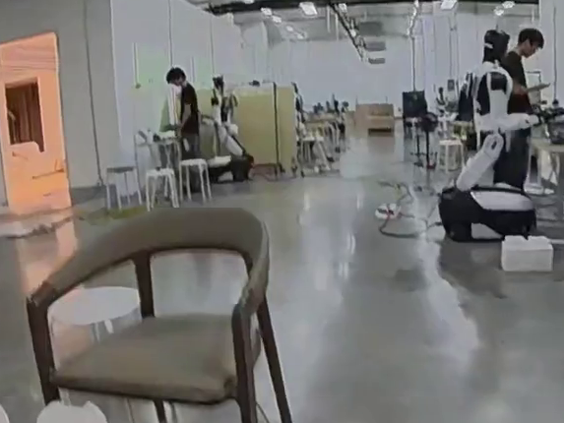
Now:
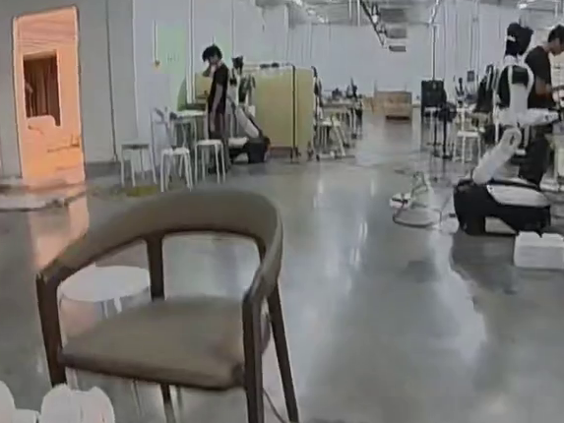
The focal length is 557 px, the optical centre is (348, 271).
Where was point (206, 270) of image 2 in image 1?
[194, 287]
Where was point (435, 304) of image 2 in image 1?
[425, 312]
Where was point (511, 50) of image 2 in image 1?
[489, 57]
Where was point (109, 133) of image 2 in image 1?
[93, 157]
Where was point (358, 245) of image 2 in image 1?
[346, 258]
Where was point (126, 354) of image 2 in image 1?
[119, 373]
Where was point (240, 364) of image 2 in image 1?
[232, 377]
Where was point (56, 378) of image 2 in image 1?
[50, 397]
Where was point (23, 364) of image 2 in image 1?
[16, 389]
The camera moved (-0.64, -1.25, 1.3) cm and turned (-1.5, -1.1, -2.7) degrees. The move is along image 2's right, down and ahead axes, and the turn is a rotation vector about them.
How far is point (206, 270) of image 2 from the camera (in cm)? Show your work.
Same point in image 1: (194, 287)
Lens distortion: small
Without the rotation = (194, 287) rotated by (1.5, 1.1, 2.7) degrees = (205, 265)
Disparity in y = 265 − 270 = -5 px, too small to triangulate
Depth ≈ 343.5 cm
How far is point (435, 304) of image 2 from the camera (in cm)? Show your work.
Same point in image 1: (425, 312)
Lens distortion: small
Without the rotation = (425, 312) rotated by (1.5, 1.1, 2.7) degrees = (434, 301)
Disparity in y = 301 − 304 = -3 px, too small to triangulate
Depth ≈ 282.1 cm
